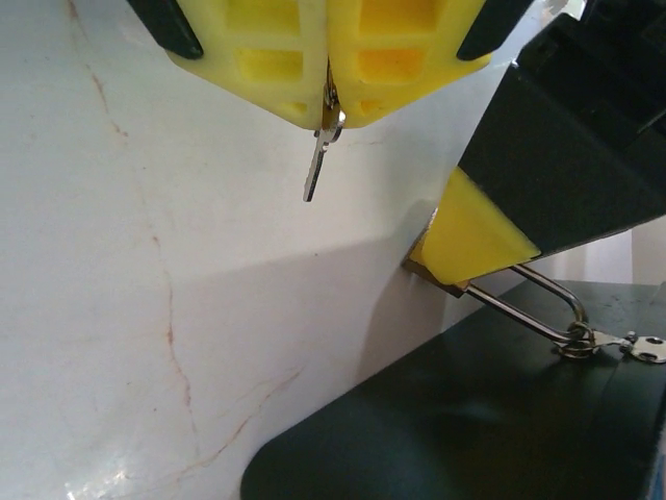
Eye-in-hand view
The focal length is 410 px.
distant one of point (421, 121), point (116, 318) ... point (421, 121)
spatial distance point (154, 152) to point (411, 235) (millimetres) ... 109
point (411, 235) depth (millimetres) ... 172
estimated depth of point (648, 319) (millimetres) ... 173
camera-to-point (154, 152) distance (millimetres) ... 94
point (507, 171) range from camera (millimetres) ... 119
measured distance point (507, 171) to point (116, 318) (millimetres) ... 110
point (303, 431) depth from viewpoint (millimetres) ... 121
